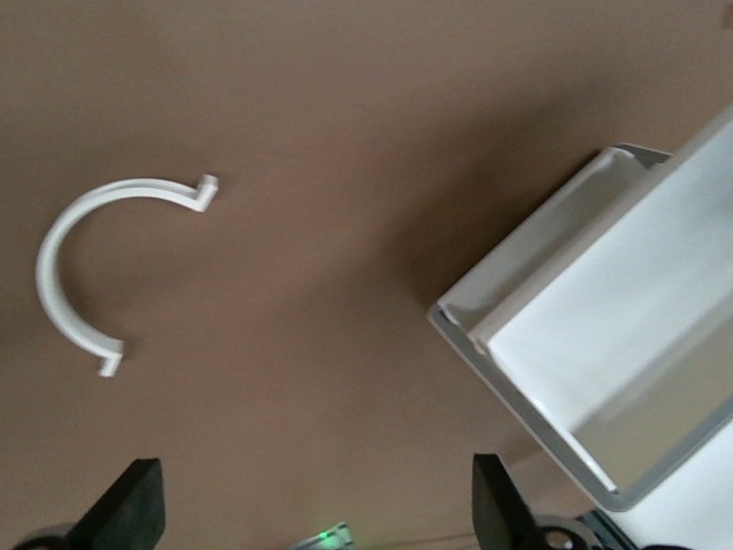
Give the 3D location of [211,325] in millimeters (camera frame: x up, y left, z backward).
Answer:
(-47, 147, -491)

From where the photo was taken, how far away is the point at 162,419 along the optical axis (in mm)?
514

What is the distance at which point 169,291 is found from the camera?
18.19 inches

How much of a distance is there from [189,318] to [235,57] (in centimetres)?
23.2

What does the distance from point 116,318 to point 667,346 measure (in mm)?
452

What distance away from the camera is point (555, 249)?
0.56 m

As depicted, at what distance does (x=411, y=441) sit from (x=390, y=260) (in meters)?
0.25

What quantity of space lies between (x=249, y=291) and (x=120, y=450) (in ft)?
0.69

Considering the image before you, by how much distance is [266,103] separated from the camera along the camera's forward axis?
0.42 m

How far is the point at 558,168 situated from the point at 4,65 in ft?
1.64

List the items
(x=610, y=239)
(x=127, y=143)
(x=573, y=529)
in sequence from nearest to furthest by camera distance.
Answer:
(x=573, y=529), (x=610, y=239), (x=127, y=143)

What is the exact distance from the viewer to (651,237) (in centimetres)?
34.9

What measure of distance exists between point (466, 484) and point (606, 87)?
0.53 meters

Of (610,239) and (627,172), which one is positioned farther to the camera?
(627,172)

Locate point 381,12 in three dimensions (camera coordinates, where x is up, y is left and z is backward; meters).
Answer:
(0.216, -0.012, -0.427)

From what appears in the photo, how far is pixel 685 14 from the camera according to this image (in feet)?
1.74

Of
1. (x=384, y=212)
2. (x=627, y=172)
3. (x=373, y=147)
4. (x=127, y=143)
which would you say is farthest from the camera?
(x=627, y=172)

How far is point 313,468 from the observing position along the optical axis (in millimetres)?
613

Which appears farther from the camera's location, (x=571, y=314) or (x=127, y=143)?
(x=127, y=143)

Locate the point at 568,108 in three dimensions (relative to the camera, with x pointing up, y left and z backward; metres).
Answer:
(0.168, -0.205, -0.530)

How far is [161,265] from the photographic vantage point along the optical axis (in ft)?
1.48

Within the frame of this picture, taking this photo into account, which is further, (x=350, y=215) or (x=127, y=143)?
(x=350, y=215)

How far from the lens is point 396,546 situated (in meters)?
0.73
